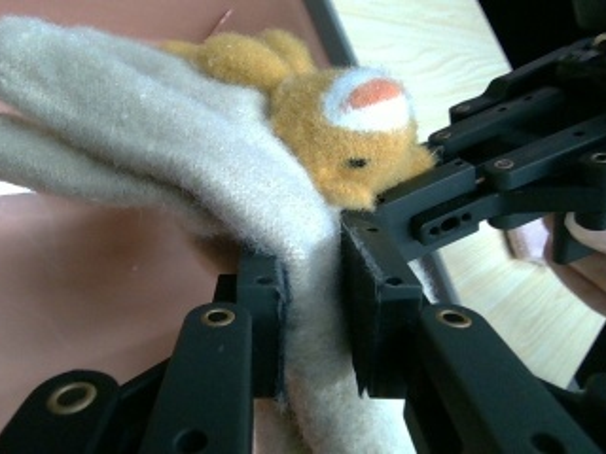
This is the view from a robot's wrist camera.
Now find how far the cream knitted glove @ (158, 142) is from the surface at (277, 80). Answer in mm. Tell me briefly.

39 mm or so.

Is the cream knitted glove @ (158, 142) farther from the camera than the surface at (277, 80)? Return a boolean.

false

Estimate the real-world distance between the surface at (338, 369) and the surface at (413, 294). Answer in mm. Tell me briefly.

Around 26 mm.

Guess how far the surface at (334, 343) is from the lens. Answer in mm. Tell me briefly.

Its depth is about 87 mm.

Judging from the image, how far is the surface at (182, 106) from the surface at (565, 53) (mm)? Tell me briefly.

It comes to 147 mm.

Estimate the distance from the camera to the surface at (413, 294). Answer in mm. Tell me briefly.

Estimated at 73 mm.

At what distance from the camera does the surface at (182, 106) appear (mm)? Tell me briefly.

Roughly 83 mm from the viewpoint.

